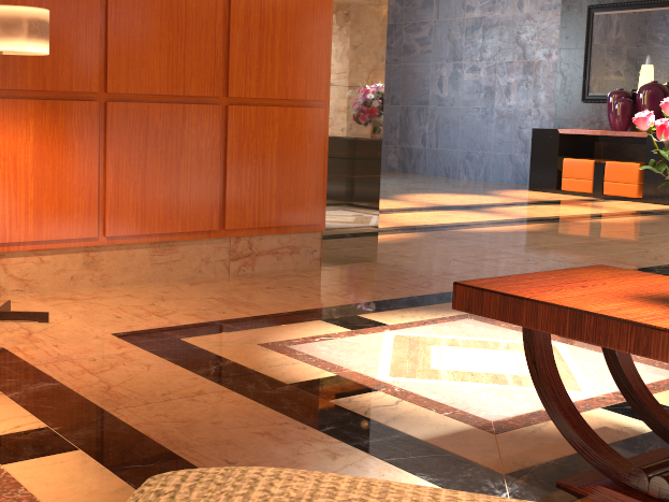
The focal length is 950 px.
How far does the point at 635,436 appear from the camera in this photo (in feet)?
10.6

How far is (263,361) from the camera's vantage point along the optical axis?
391 cm

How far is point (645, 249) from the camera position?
779 cm

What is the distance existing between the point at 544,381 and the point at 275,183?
3.36 metres

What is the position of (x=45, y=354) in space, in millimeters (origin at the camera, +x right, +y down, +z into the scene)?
(-1189, 426, 3853)

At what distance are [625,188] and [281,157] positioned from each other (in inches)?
294

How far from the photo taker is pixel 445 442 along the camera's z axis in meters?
3.07

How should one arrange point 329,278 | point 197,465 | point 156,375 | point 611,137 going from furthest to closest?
point 611,137, point 329,278, point 156,375, point 197,465

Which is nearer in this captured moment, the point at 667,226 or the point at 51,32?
the point at 51,32

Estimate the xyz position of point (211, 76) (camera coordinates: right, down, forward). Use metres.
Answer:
(-0.73, -1.02, 5.54)

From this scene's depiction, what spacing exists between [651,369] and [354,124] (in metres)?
2.86

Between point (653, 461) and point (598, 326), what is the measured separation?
689mm

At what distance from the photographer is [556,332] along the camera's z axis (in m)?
2.60

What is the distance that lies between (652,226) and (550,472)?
7.14 meters

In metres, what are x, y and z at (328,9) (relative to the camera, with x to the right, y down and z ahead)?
(-0.04, -1.54, 6.02)

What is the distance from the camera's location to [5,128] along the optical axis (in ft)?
15.7

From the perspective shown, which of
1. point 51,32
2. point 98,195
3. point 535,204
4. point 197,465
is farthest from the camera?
point 535,204

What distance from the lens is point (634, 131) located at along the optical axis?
1257 centimetres

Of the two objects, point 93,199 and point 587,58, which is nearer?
point 93,199

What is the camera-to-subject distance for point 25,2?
4.76 metres

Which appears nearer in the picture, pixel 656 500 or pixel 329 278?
pixel 656 500

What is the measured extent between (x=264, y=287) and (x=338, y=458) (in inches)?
107

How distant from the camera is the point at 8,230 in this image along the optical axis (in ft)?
16.0
